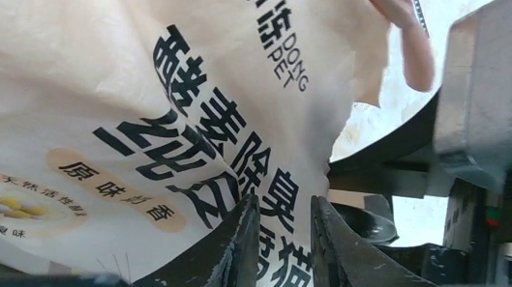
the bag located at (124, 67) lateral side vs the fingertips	left
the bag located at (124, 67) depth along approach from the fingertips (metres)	0.008
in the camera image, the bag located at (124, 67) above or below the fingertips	above
